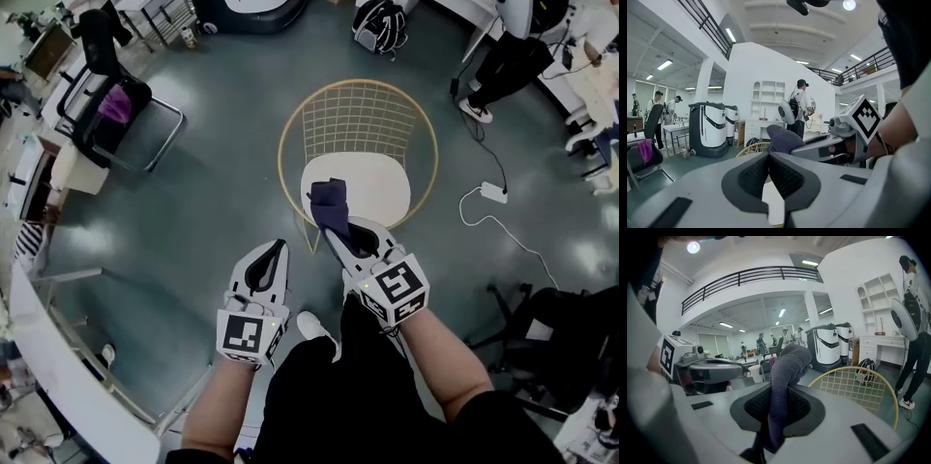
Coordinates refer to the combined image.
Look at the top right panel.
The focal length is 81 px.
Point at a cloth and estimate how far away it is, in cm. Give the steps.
Pixel: (784, 138)
Endpoints: (769, 137), (804, 142)
Size in the image = √((804 - 769)² + (142 - 137)²) = 35 px
True size ≈ 8.0 cm
Distance = focal length · true size / size in the image = 81 · 8.0 / 35 = 18.5 cm
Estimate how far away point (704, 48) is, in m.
1.421
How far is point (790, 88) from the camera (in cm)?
241.5
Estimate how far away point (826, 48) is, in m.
3.959
